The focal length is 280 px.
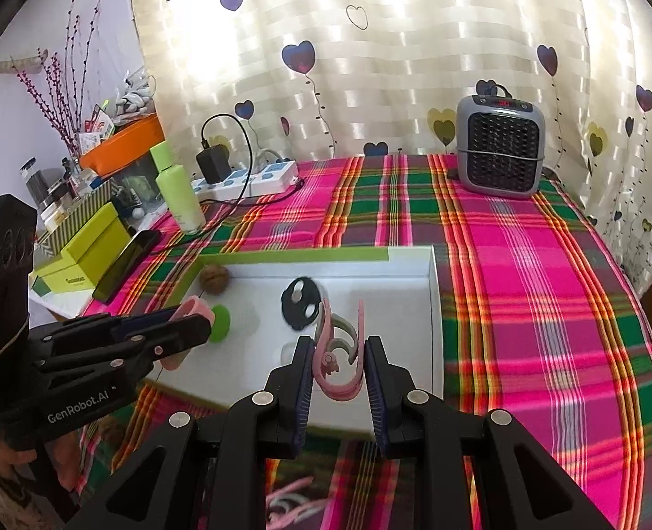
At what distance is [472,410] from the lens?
144mm

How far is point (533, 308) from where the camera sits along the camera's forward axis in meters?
0.183

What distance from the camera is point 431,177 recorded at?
37.8 cm

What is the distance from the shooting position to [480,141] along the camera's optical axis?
272 mm

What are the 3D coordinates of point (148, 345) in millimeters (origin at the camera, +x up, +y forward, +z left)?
(-40, 116, 91)

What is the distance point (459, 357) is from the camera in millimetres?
175

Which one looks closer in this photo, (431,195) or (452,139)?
(431,195)

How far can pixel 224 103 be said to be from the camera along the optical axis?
19.78 inches

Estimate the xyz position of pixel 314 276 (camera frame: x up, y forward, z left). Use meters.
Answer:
(-0.011, 0.261, 0.011)

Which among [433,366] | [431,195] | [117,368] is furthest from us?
[431,195]

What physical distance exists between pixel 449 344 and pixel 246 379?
0.524 ft

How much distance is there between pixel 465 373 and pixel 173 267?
36.8 centimetres

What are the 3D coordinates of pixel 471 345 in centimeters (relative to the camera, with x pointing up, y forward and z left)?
(-5.9, 17.9, -10.8)

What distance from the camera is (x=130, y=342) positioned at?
0.353ft

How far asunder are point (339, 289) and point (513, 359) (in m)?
0.159

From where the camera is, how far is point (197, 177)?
61.5 cm

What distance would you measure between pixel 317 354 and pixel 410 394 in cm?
4.6

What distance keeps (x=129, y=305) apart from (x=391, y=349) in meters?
0.340

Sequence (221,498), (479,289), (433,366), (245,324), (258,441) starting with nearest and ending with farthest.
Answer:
1. (221,498)
2. (258,441)
3. (433,366)
4. (479,289)
5. (245,324)

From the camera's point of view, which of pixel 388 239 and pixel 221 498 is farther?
pixel 388 239

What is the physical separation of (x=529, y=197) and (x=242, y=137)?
0.566 meters

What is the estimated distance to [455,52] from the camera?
0.329m

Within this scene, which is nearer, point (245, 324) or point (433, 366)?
point (433, 366)
